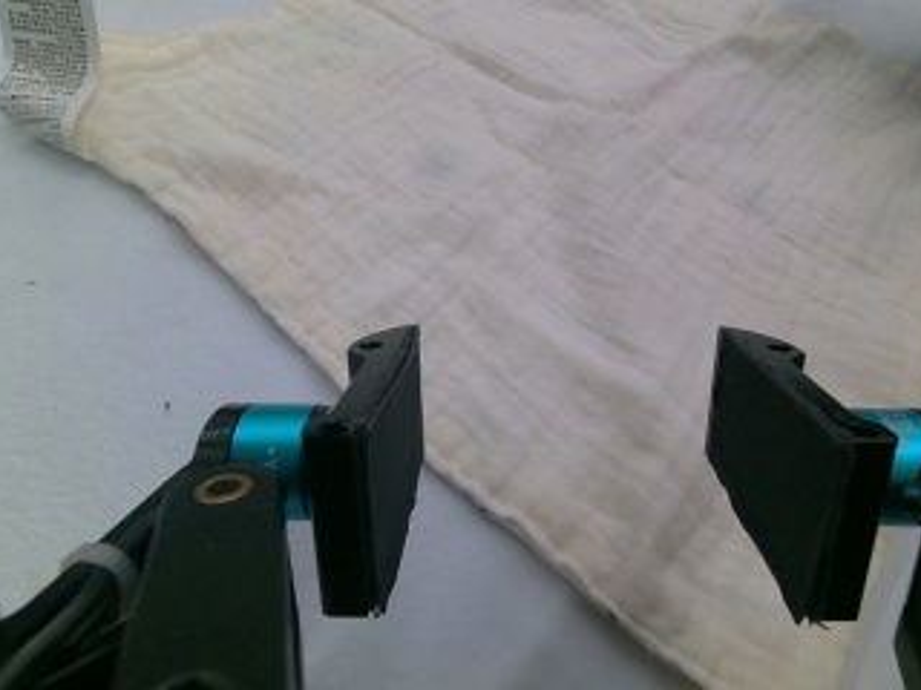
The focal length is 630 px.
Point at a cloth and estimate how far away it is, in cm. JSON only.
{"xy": [577, 179], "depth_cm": 22.0}
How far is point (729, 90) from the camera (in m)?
0.269
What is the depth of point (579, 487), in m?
0.150
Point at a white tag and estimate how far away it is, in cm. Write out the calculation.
Location: (50, 38)
Edges: (8, 71), (100, 77)
Size in the image = √((100 - 8)² + (77 - 71)²) = 92 px
Real size ≈ 2.9 cm
Distance from the camera = focal length × real size / size in the image = 630 × 2.9 / 92 = 19.9 cm
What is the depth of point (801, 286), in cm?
20.0
